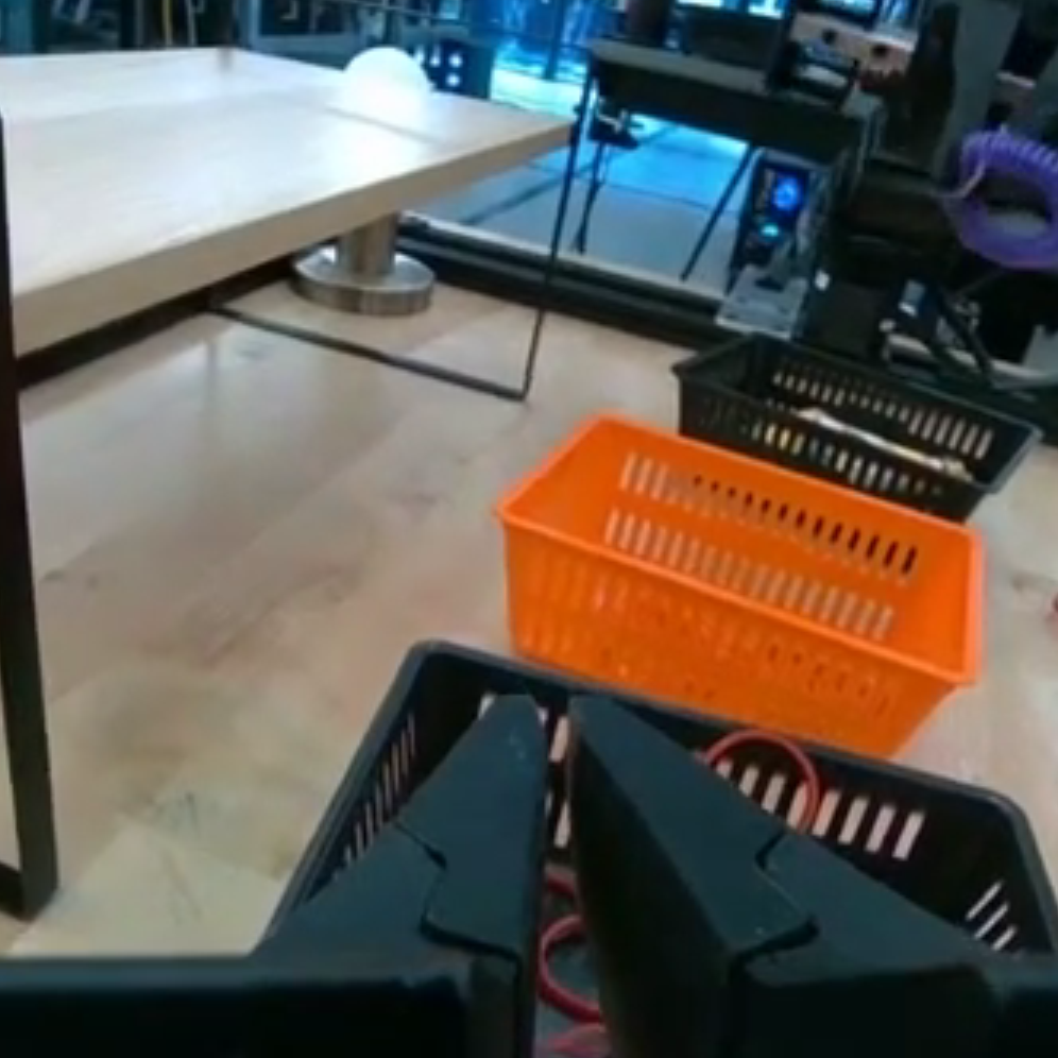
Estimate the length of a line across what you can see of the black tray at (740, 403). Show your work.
Real span ≈ 16.9 cm
Edges: (673, 368), (1007, 476)
Span in the image = √((1007 - 673)² + (476 - 368)²) = 351 px
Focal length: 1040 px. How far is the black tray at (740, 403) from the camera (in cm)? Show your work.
Distance from the camera = focal length × real span / span in the image = 1040 × 16.9 / 351 = 50.1 cm
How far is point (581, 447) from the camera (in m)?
0.405
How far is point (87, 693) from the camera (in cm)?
32.1
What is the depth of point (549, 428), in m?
0.559
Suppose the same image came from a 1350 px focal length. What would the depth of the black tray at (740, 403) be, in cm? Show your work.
Distance from the camera = focal length × real span / span in the image = 1350 × 16.9 / 351 = 65.0 cm
